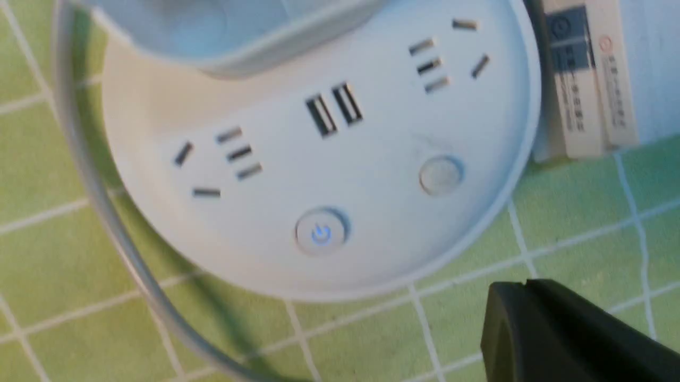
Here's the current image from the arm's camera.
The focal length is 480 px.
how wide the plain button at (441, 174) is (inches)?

Approximately 0.6 inches.

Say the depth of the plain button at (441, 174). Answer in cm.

Estimated at 16.3 centimetres.

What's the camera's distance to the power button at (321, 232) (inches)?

6.4 inches from the camera.

